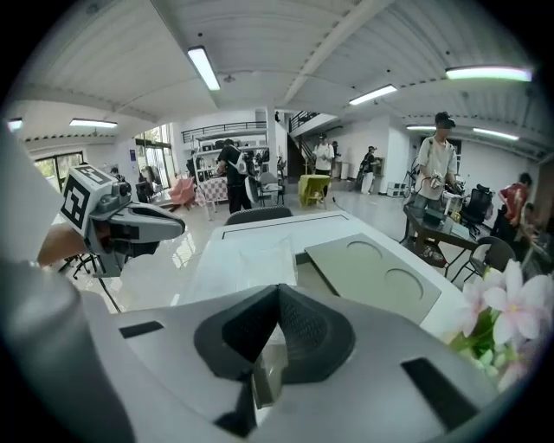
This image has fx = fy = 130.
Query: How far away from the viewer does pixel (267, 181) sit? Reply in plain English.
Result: It's roughly 286 cm from the lens.
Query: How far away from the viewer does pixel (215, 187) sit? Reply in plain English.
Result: It's roughly 247 cm from the lens.
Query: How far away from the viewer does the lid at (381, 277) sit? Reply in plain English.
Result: It's roughly 19 cm from the lens.
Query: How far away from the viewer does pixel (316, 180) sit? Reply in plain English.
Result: It's roughly 252 cm from the lens.
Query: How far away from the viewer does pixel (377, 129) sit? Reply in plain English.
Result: It's roughly 327 cm from the lens.
